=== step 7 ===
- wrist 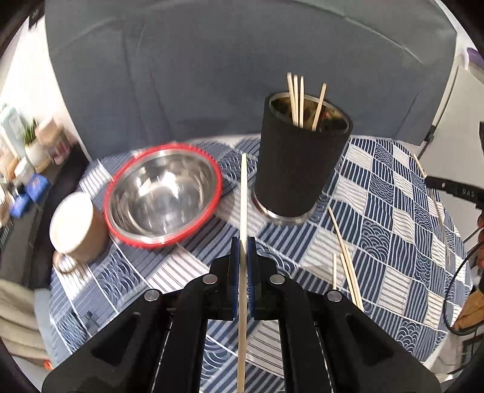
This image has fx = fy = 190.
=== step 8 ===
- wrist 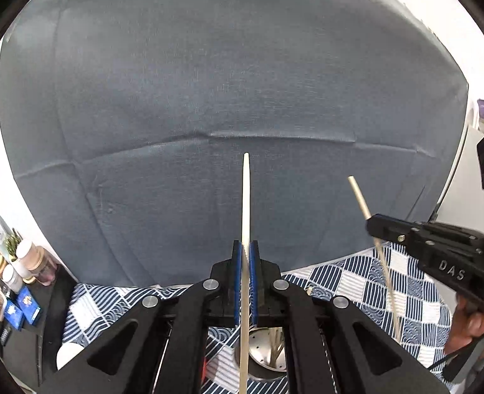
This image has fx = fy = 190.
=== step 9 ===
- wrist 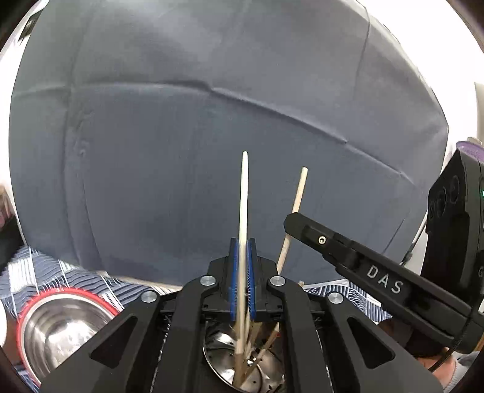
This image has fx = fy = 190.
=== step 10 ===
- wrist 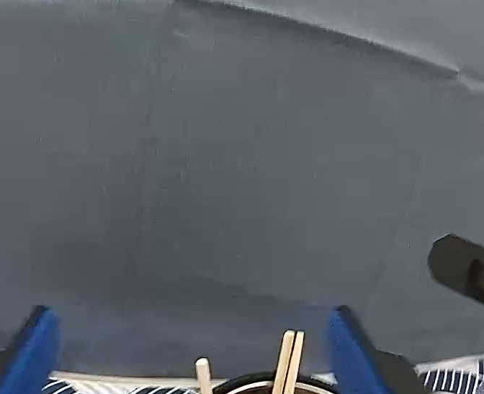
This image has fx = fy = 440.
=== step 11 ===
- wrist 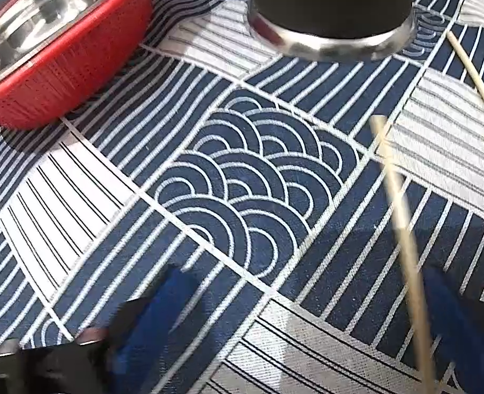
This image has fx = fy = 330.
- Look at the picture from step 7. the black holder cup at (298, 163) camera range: 7.6 inches.
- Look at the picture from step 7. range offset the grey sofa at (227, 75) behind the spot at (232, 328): 3.9 inches.
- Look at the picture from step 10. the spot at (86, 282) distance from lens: 11.9 inches.
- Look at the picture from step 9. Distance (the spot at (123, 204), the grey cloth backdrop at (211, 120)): 6.2 inches.
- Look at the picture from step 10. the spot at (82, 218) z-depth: 10.9 inches.
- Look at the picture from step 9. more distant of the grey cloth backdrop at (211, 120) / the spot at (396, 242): The spot at (396, 242).
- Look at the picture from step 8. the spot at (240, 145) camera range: 8.7 inches.
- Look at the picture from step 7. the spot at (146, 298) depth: 2.5 inches.
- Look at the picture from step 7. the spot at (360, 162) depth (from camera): 15.3 inches.
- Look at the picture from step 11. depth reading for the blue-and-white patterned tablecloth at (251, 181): 5.5 inches.
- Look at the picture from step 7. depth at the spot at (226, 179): 13.1 inches.
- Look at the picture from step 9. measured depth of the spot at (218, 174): 9.0 inches.
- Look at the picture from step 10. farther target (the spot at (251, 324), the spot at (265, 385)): The spot at (251, 324).
